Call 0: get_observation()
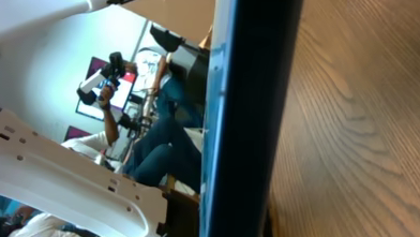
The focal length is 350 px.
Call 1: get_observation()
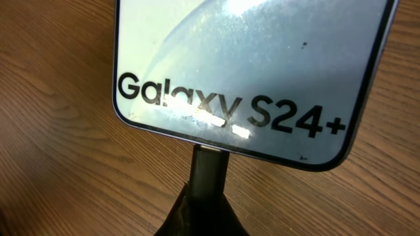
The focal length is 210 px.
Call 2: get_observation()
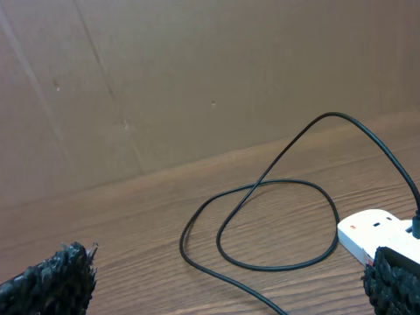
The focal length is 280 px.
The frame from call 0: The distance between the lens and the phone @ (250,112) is 5 centimetres.
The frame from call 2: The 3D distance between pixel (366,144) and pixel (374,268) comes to 49 centimetres.
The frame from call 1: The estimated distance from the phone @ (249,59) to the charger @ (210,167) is 4 centimetres.
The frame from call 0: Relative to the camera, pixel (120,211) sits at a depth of 36 centimetres.
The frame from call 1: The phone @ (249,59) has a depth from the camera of 6 centimetres.
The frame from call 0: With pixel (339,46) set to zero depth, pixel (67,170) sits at -14 centimetres.
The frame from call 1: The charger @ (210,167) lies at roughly 7 centimetres from the camera.
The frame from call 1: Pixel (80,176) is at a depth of 28 centimetres.
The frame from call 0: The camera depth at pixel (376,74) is 38 centimetres.
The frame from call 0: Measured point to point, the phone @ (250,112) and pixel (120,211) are 33 centimetres apart.
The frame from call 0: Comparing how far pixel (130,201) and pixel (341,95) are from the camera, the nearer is pixel (130,201).
